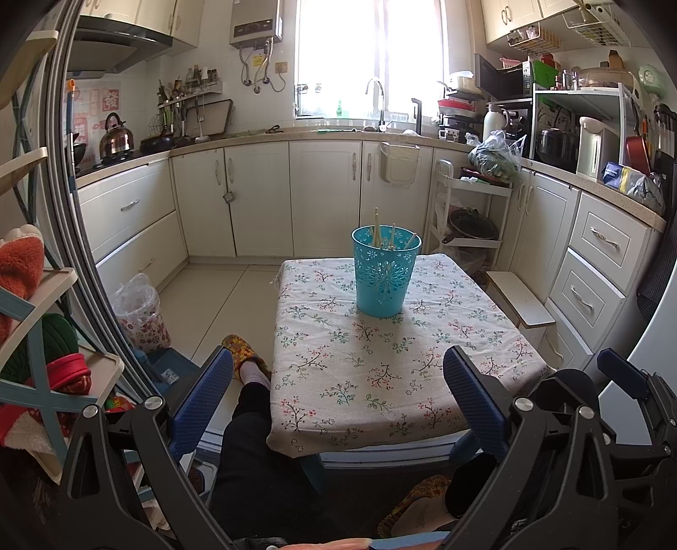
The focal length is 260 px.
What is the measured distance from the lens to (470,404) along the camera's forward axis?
0.079 metres

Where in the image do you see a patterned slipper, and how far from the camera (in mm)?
(245, 356), 842 mm

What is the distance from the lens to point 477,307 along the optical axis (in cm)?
54.5

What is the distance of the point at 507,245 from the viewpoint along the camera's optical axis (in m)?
1.109

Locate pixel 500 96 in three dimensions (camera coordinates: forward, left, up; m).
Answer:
(1.116, -1.048, 1.138)

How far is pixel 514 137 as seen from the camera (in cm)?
99.2

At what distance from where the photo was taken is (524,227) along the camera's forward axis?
0.954 metres

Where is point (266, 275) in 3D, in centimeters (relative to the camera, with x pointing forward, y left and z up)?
(148.0, 40.4, -0.6)

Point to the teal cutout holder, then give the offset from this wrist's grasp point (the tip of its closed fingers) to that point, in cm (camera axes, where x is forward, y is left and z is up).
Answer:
[386, 273], offset (33.7, -9.0, 3.7)

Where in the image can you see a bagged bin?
[139, 313]

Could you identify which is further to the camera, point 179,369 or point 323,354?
point 179,369

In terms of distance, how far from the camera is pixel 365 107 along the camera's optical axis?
1.556 meters

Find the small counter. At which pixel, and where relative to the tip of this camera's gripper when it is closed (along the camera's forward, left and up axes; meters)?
(380, 381), offset (0.253, -0.070, -0.134)

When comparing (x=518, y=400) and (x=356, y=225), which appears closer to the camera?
(x=518, y=400)

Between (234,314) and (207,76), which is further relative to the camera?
(207,76)

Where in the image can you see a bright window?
(367, 55)

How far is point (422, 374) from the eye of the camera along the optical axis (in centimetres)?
39.4

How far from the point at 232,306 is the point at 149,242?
59.2 cm

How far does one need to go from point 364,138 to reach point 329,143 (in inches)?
7.01

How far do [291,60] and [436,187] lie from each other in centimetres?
133.8

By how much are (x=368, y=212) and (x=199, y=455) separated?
133.4cm

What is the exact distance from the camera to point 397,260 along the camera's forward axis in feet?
1.483
